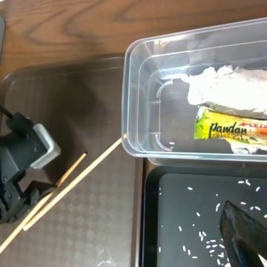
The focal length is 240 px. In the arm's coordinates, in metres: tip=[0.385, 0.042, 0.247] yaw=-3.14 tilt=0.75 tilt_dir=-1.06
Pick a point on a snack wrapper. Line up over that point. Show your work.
Snack wrapper: at (265, 130)
Going straight down, the gripper lands at: (176, 194)
Error right in the picture ≈ 0.104 m
Error up in the picture ≈ 0.075 m
Picture right, in the arm's axes = (cos(yaw), sin(yaw)) = (cos(-3.14), sin(-3.14)) = (-1.000, -0.002)
Picture up, in the arm's axes = (-sin(yaw), cos(yaw)) = (0.002, -1.000)
Move = error right · picture right + error up · picture up = 0.104 · (-1.000, -0.002) + 0.075 · (0.002, -1.000) = (-0.104, -0.075) m
New position = tip + move = (0.385, 0.042) + (-0.104, -0.075) = (0.281, -0.033) m
Length of the move = √((-0.104)² + (-0.075)²) = 0.128 m
Lined up already (within 0.02 m)? 0.128 ≥ 0.02, so no
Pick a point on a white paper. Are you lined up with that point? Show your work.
White paper: at (249, 81)
Going straight down, the gripper lands at: (176, 194)
Error right in the picture ≈ 0.093 m
Error up in the picture ≈ 0.132 m
Picture right, in the arm's axes = (cos(yaw), sin(yaw)) = (cos(-3.14), sin(-3.14)) = (-1.000, -0.002)
Picture up, in the arm's axes = (-sin(yaw), cos(yaw)) = (0.002, -1.000)
Move = error right · picture right + error up · picture up = 0.093 · (-1.000, -0.002) + 0.132 · (0.002, -1.000) = (-0.093, -0.132) m
New position = tip + move = (0.385, 0.042) + (-0.093, -0.132) = (0.292, -0.090) m
Length of the move = √((-0.093)² + (-0.132)²) = 0.161 m
Lined up (within 0.02 m)? 0.161 ≥ 0.02, so no
